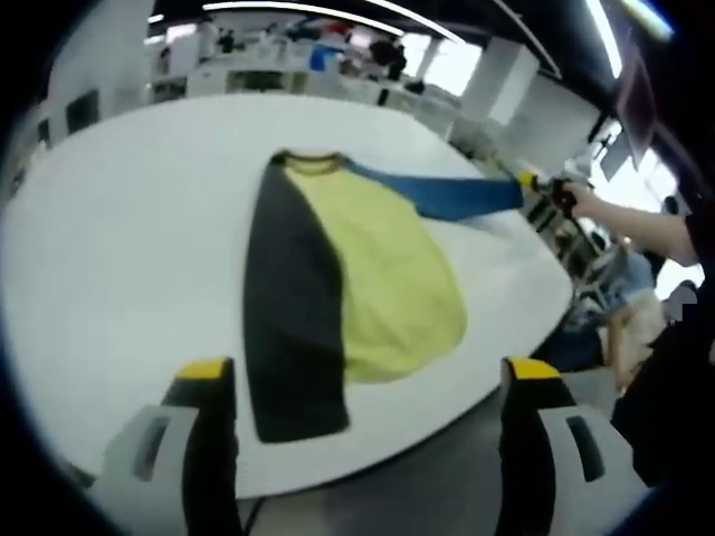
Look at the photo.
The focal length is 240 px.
Would you say the blue sleeve at pixel column 464, row 195 or point column 535, row 156 is farther from the camera?
point column 535, row 156
At what distance from the camera does the shirt at pixel column 369, row 279 appear?
~29.7 cm
Depth to point column 349, row 294, please.
~27.0 cm
hey which is further back, point column 408, row 279 or point column 477, row 221
point column 477, row 221
Depth reading at point column 422, row 88?
~232.0 cm
